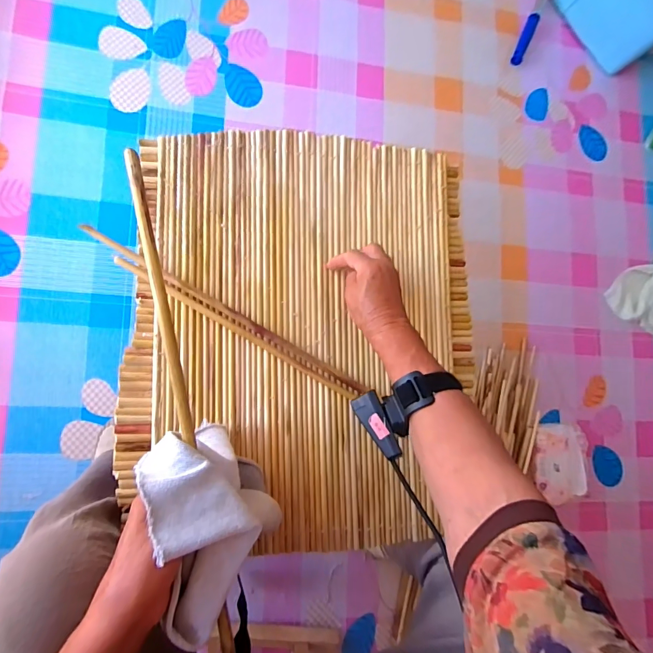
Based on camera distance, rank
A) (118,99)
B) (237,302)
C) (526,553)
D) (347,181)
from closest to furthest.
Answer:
1. (526,553)
2. (237,302)
3. (347,181)
4. (118,99)

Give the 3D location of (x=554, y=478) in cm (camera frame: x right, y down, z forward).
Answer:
(41.0, 28.5, 78.3)

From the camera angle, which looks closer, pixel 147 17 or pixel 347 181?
pixel 347 181

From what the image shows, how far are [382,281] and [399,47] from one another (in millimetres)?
719

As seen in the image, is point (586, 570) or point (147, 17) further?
point (147, 17)

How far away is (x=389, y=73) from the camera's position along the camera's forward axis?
0.934m

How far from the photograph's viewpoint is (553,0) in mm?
1005

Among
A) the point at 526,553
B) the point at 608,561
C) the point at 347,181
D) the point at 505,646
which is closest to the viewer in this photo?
the point at 505,646

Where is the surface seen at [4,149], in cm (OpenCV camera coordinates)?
(-54.5, -29.5, 65.6)

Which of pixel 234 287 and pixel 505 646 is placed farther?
pixel 234 287

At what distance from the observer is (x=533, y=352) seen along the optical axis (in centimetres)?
86.6

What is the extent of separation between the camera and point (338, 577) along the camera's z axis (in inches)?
27.89

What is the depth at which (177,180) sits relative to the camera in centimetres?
48.1

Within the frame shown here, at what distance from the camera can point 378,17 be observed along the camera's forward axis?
91.4cm

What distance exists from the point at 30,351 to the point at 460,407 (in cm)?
66.8

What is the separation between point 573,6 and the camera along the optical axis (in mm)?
994

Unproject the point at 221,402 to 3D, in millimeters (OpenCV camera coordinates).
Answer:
(-124, 89, 455)

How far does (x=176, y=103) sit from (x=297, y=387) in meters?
0.612

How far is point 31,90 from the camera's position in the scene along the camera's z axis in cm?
68.6

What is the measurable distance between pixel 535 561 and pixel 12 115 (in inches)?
36.29

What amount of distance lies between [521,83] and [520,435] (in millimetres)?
771

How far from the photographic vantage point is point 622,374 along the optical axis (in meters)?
0.932

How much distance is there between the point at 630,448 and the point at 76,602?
40.39 inches
